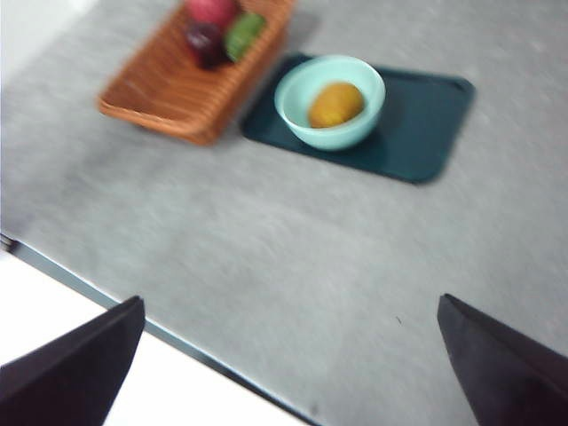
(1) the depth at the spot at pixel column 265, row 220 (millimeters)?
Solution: 456
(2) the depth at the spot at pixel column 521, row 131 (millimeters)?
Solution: 442
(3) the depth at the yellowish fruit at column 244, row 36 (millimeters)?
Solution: 556
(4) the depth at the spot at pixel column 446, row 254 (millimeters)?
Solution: 388
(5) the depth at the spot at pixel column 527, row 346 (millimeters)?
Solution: 89
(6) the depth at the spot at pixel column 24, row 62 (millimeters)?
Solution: 776
